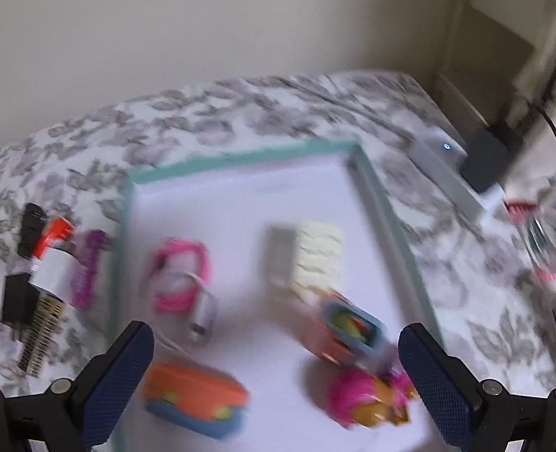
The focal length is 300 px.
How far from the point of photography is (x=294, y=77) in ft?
1.348

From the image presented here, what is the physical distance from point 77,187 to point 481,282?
0.446 m

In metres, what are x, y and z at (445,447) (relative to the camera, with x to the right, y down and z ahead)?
(0.123, 0.159, 0.144)

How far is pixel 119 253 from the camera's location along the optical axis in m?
0.218

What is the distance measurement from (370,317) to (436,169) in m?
0.212

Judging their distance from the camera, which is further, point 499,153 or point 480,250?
point 480,250

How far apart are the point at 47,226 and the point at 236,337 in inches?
10.35

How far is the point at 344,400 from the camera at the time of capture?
14.5cm

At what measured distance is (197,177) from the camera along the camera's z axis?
0.281 m

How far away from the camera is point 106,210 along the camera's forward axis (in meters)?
0.279

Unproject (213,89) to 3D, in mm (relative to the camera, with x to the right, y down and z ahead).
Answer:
(-94, -202, 398)

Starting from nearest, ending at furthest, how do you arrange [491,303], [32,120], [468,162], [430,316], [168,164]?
[430,316], [491,303], [468,162], [168,164], [32,120]

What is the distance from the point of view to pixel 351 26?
0.385 metres

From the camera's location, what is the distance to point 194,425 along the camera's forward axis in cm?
15.1

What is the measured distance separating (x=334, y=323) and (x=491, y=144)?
8.17 inches

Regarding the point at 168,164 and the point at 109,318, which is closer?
the point at 109,318

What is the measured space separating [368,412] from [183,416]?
0.113 m

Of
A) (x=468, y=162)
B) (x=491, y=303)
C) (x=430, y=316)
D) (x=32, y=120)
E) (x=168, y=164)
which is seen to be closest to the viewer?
(x=430, y=316)

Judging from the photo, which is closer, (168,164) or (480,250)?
(480,250)

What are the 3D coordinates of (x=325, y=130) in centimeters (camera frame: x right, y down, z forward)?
(5.6, -11.3, 33.3)

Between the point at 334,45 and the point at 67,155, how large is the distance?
1.455 ft

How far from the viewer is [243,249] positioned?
24.5cm

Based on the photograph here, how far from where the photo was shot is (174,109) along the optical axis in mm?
375
